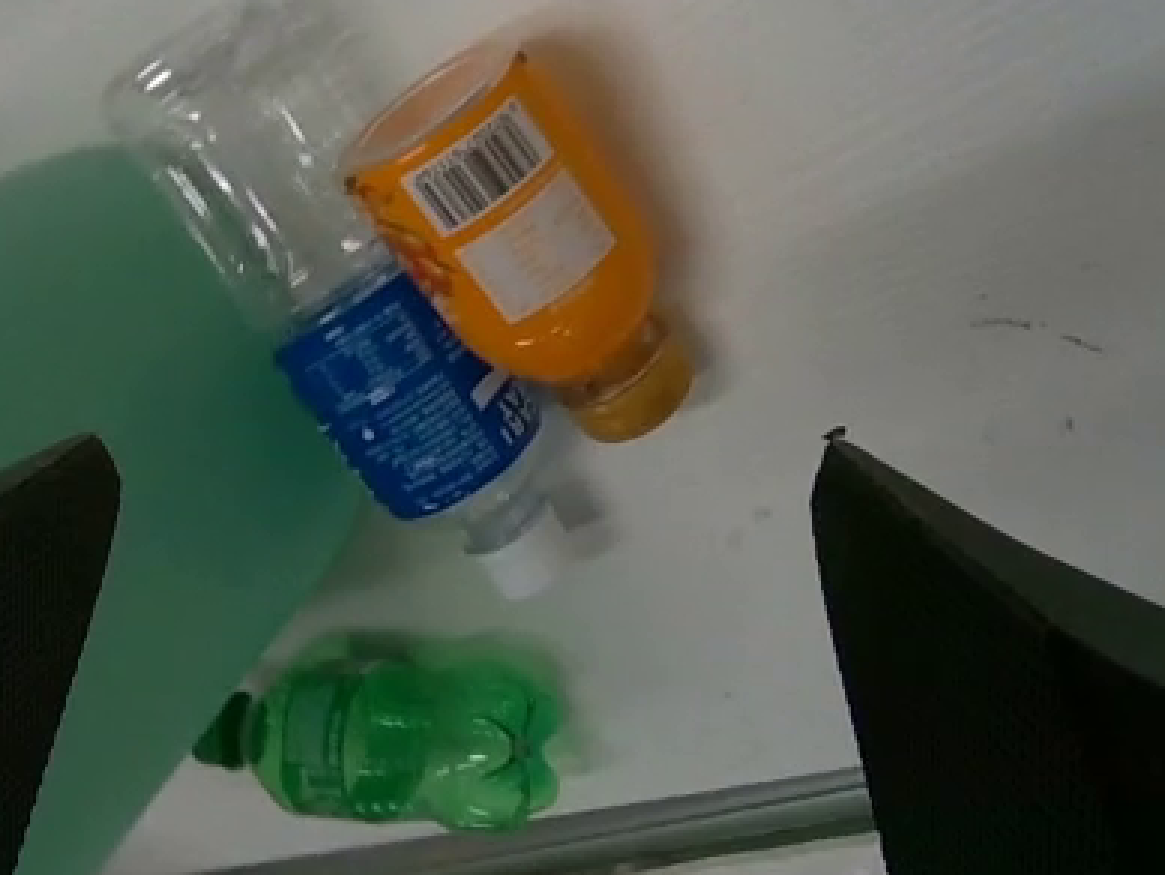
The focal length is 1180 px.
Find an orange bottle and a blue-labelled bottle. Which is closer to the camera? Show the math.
Orange bottle: at (480, 175), depth ~ 30.0 cm
Blue-labelled bottle: at (247, 106), depth ~ 40.0 cm
Depths: 30.0 < 40.0
Answer: orange bottle
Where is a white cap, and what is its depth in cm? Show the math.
Pixel: (531, 558)
Edges: (493, 582), (565, 534)
Span in pixels = sqrt((565 - 493)**2 + (582 - 534)**2) = 87 px
Real span ~ 2.8 cm
Distance = focal length * real span / span in pixels = 1180 * 2.8 / 87 = 38.0 cm
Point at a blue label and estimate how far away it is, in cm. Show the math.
Pixel: (420, 415)
Edges: (341, 306), (483, 484)
Span in pixels = sqrt((483 - 341)**2 + (484 - 306)**2) = 228 px
Real span ~ 6.8 cm
Distance = focal length * real span / span in pixels = 1180 * 6.8 / 228 = 35.2 cm
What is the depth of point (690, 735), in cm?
44.4
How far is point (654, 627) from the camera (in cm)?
42.8
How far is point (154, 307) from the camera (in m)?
0.37
